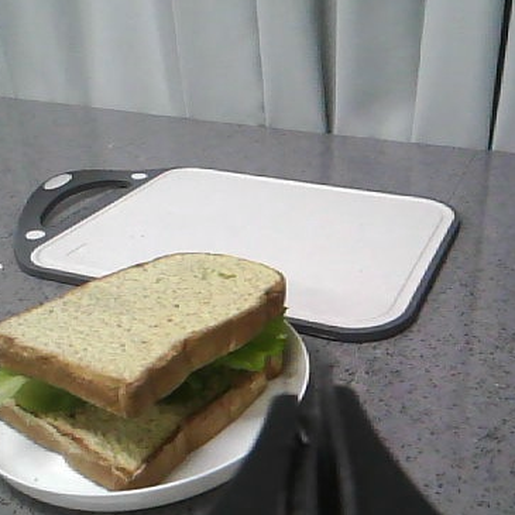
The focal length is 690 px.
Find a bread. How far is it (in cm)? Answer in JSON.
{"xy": [123, 337], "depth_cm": 33.6}
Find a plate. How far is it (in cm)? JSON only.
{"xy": [38, 471], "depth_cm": 34.7}
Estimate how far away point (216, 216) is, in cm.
61.8
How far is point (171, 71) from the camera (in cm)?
90.6
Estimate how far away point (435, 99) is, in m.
0.80
